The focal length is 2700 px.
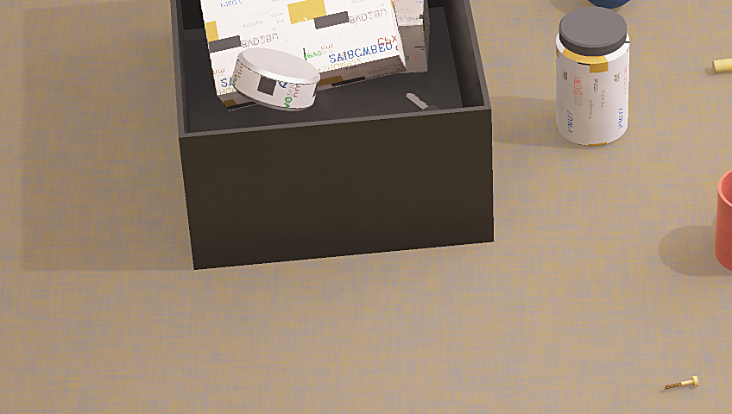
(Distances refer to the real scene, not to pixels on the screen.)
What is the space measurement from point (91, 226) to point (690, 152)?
0.619 m

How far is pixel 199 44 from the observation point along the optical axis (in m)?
2.953

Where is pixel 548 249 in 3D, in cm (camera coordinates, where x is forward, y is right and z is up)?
(267.7, 18.1, -4.2)

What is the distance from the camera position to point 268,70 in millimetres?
2646

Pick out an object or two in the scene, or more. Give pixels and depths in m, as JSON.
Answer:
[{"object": "jar", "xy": [592, 76], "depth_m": 2.728}]

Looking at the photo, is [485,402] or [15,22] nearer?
[485,402]

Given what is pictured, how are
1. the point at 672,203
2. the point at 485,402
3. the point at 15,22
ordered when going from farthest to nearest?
the point at 15,22 > the point at 672,203 > the point at 485,402

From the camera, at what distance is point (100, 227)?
2.733 metres

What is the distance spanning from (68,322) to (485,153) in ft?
1.437

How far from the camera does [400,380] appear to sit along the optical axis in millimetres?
2546

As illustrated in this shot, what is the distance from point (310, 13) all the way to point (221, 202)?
9.44 inches

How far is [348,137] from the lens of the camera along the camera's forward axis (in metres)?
2.586

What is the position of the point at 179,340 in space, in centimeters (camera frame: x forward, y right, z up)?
(260.2, -18.0, -12.9)

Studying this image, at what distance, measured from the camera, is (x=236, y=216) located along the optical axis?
8.654ft

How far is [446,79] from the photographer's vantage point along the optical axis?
2886 mm

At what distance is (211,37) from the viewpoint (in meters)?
2.750

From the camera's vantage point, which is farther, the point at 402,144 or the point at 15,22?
the point at 15,22

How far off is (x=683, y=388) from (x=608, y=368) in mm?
74
